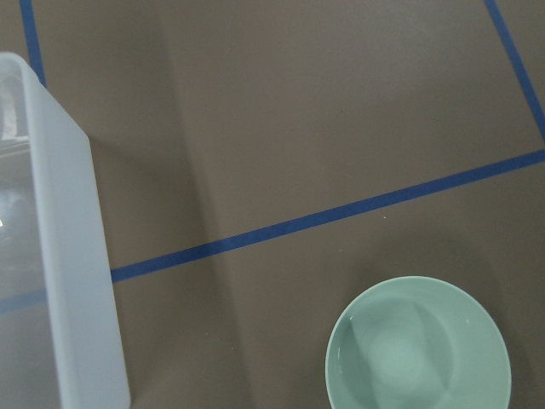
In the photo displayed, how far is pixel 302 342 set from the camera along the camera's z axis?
29.4cm

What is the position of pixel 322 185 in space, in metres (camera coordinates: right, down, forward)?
(0.039, -0.017, 0.316)

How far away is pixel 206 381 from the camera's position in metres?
0.287

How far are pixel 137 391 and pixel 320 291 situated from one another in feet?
0.495

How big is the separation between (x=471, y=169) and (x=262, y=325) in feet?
0.682

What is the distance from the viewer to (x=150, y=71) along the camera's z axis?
330 millimetres

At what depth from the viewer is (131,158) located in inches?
12.44

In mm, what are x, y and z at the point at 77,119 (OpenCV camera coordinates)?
(-158, -70, 320)

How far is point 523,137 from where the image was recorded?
1.078 ft

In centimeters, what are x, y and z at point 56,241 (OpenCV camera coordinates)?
(-11.5, 1.9, 21.1)

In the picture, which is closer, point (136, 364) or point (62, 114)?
point (62, 114)

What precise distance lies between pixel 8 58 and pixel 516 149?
1.207 feet

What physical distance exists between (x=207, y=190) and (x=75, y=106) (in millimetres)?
129

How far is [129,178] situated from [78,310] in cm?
12.0

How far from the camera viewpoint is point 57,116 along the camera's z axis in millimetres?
254

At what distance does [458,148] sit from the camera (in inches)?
12.80

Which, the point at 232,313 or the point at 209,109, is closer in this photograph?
the point at 232,313

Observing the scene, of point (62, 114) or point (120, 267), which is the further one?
point (120, 267)

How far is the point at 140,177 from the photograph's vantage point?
0.313 metres

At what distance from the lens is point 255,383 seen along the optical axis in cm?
28.8

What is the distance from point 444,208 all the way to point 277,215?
0.439ft

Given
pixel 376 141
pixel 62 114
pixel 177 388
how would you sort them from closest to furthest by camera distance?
pixel 62 114, pixel 177 388, pixel 376 141

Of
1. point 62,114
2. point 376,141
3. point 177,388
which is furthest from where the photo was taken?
point 376,141
